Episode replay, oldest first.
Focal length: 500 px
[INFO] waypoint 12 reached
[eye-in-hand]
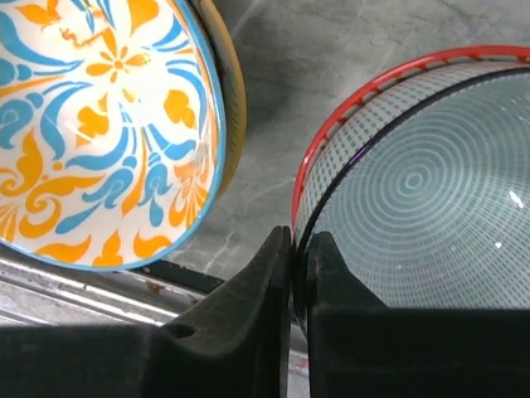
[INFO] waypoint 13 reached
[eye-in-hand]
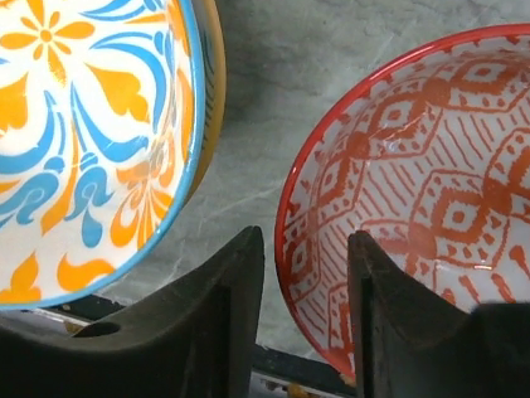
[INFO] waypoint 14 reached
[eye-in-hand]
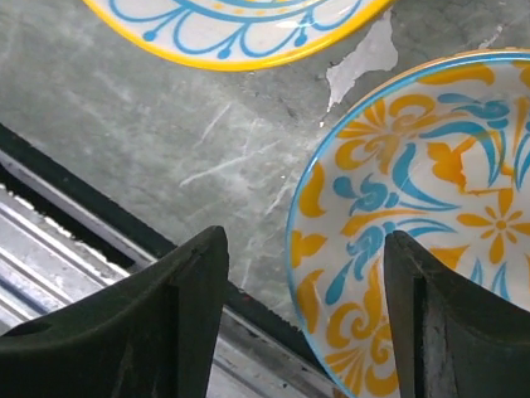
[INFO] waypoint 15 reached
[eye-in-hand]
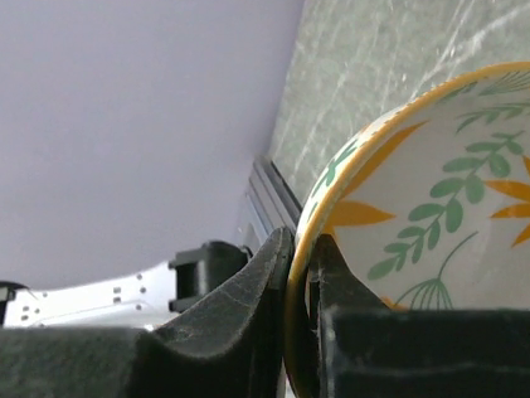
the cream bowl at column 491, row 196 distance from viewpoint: 0.156 metres
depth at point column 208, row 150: 0.803 metres
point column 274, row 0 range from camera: 0.714 metres
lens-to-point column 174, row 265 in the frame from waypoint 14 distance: 0.113 metres
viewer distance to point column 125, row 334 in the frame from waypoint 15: 0.035 metres
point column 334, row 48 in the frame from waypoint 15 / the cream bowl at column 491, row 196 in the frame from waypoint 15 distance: 0.472 metres
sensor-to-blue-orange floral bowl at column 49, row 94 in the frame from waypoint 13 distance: 0.156 metres
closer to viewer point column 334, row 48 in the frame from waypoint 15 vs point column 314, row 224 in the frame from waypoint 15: Point column 314, row 224 in the frame from waypoint 15
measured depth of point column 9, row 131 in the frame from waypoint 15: 0.719 metres
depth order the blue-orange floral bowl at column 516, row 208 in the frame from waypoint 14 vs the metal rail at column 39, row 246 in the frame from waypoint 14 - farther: The metal rail
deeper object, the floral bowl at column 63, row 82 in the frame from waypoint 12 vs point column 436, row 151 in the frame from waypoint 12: The floral bowl at column 63, row 82 in the frame from waypoint 12
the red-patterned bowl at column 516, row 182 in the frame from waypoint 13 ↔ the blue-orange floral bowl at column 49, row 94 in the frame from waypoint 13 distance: 0.154 metres
